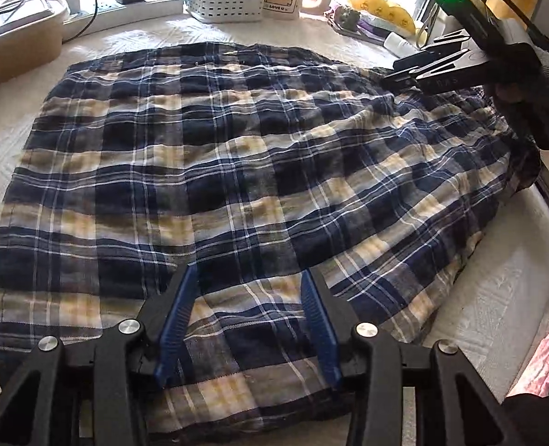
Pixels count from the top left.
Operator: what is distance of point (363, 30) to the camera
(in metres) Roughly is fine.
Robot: 0.39 m.
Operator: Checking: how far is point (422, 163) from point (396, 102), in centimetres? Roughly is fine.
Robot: 9 cm.
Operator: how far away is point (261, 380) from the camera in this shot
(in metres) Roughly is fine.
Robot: 0.09 m.
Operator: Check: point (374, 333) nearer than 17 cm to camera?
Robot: Yes.
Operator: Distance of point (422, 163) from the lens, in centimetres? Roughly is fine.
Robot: 17 cm.
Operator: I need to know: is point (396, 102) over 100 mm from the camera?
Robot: Yes.
